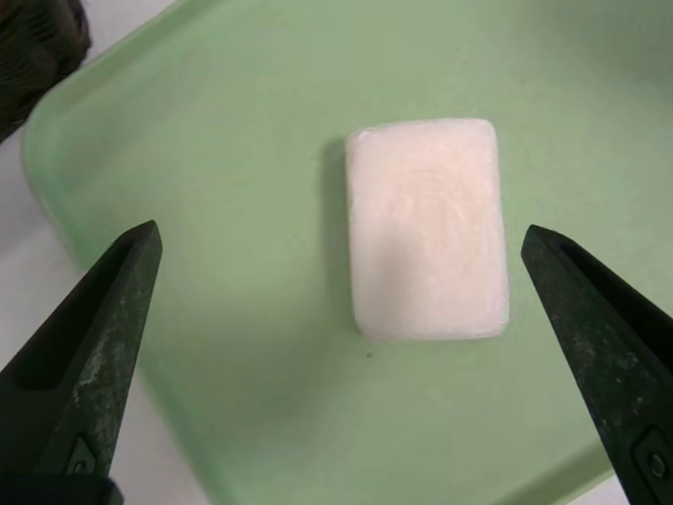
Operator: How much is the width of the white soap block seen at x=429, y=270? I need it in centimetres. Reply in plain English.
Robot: Measured across, the white soap block seen at x=429, y=270 comes to 5.8 cm.
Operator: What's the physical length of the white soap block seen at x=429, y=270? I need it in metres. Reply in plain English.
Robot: Along its longest axis, the white soap block seen at x=429, y=270 measures 0.085 m.
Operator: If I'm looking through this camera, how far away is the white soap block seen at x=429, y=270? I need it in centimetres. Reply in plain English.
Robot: Looking through the camera, the white soap block seen at x=429, y=270 is about 18.5 cm away.
